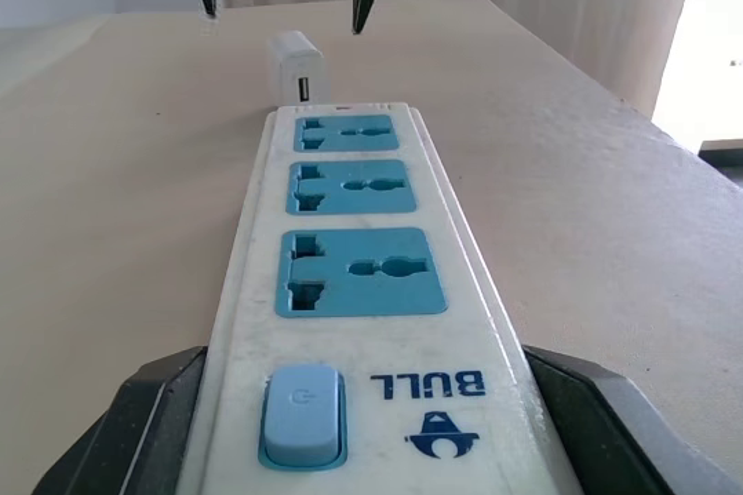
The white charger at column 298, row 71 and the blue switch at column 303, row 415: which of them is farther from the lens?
white charger

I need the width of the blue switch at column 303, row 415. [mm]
12

